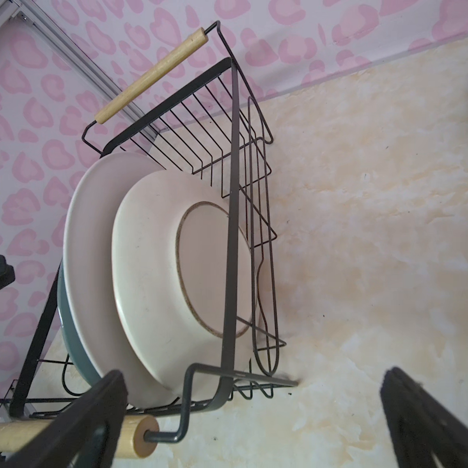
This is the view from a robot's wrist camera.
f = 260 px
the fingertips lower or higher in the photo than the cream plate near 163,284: lower
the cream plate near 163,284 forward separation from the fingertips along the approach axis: 4 inches
